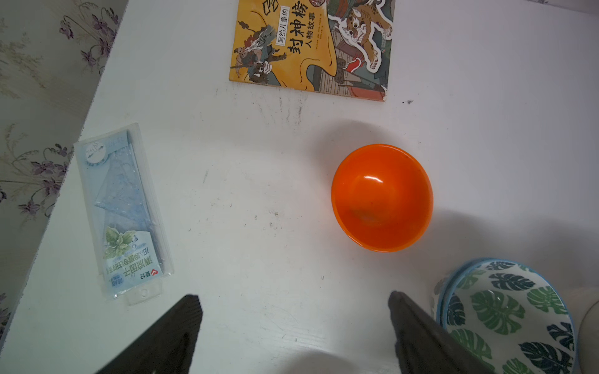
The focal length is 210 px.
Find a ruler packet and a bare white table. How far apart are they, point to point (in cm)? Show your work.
Ruler packet: at (124, 214), depth ≈ 27.7 cm
Bare white table: at (259, 181), depth ≈ 28.8 cm
Difference across the image ≈ 18.2 cm
Depth difference = 28.8 - 27.7 = 1.1 cm
Total distance = √(difference across the image² + depth difference²) = √(18.2² + 1.1²) = 18.2 cm
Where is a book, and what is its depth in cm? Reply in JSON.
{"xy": [311, 45], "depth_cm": 30.9}
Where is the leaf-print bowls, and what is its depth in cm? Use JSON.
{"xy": [506, 320], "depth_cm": 23.8}
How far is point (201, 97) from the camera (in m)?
0.305
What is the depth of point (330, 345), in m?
0.259
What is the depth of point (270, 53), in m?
0.308
